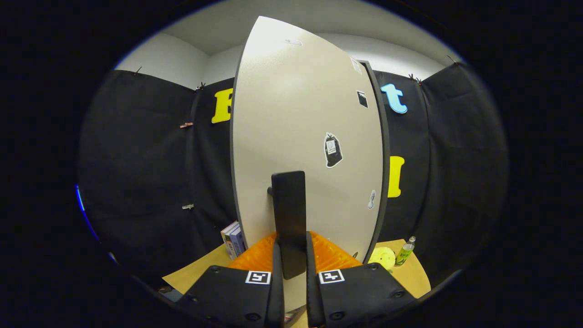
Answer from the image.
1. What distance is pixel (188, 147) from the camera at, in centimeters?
86.9 centimeters.
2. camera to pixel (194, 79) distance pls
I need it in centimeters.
84.6 centimeters.
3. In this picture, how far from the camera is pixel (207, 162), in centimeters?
88.2 centimeters.
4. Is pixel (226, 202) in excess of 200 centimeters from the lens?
No.
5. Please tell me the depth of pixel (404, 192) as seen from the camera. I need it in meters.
0.806 meters.
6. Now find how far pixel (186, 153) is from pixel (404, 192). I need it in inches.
61.3 inches.
